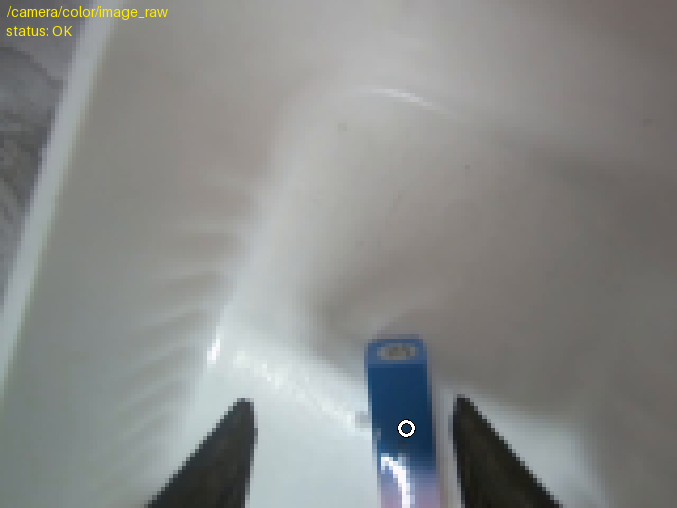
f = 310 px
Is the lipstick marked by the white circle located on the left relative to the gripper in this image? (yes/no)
No.
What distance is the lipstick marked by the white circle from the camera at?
It's roughly 9.2 centimetres from the lens.
